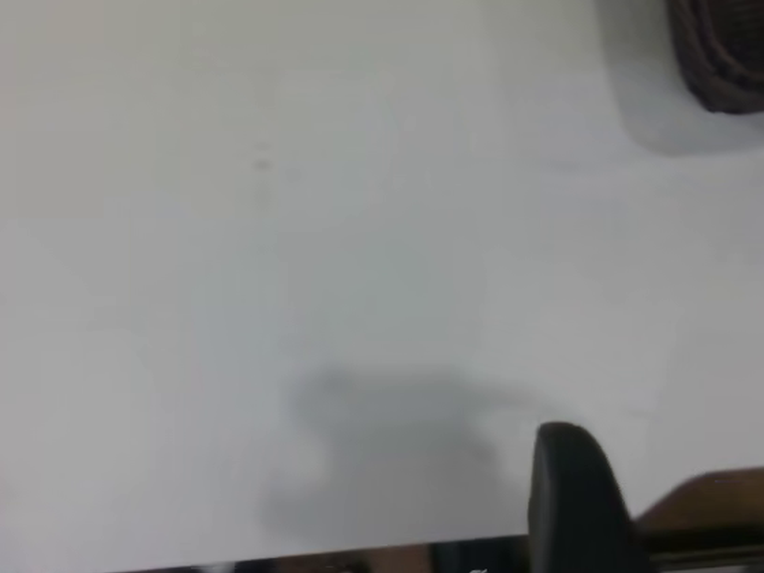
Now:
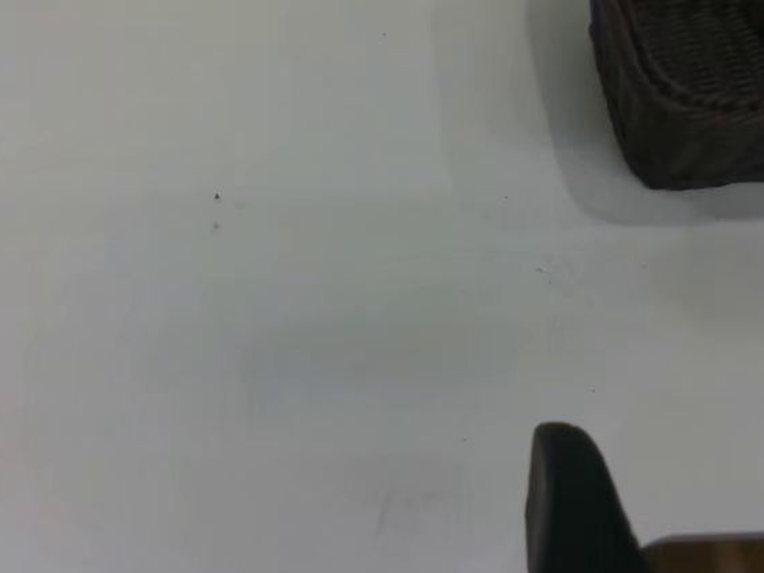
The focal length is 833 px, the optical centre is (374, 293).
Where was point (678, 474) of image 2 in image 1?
[712, 408]
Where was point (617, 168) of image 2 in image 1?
[674, 85]
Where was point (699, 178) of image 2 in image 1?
[759, 105]
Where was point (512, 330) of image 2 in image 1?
[560, 277]
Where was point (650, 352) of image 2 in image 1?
[694, 292]
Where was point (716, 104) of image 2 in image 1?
out of view
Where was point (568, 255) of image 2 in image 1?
[617, 192]
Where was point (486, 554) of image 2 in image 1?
hidden
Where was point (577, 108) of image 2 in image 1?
[634, 12]
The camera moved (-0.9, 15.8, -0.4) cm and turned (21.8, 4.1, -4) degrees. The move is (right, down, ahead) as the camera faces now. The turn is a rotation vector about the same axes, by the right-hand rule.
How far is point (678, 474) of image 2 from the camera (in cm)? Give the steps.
Same point in image 1: (712, 408)
Lens distortion: small
Without the rotation = (712, 408) rotated by (-21.8, -4.1, 4) degrees = (665, 784)
Shift in y = 784 - 474 = 310 px
Pixels from centre = 784 - 293 = 491 px
Depth = (focal length * move down - pixels from centre * move ahead) / shift = (833 * 15.8 - 491 * (-0.4)) / 310 = (13161.4 - (-196.4)) / 310 = 13357.8 / 310 = 43.1 cm
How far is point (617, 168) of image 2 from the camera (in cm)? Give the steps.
Same point in image 1: (674, 85)
Lens distortion: small
Without the rotation = (674, 85) rotated by (-21.8, -4.1, 4) degrees = (606, 426)
Shift in y = 426 - 168 = 258 px
Pixels from centre = 426 - 293 = 133 px
Depth = (focal length * move down - pixels from centre * move ahead) / shift = (833 * 15.8 - 133 * (-0.4)) / 258 = (13161.4 - (-53.2)) / 258 = 13214.6 / 258 = 51.2 cm
